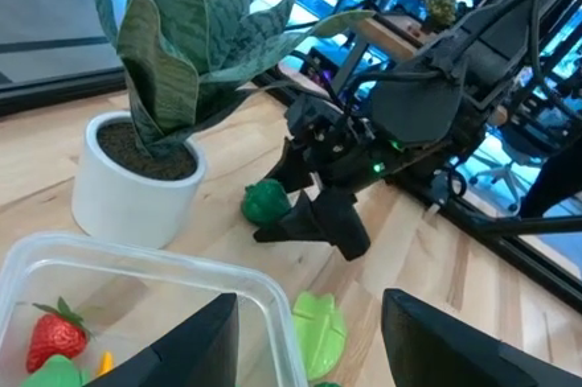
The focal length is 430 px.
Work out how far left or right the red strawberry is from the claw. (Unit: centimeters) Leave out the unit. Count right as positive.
-12.9

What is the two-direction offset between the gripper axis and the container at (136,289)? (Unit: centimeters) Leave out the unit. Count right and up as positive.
(-9.5, -7.1)

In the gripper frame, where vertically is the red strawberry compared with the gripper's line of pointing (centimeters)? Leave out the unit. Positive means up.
-8.1

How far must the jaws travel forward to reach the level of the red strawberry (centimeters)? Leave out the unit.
11.2

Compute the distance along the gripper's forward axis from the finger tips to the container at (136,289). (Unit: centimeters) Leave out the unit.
14.9

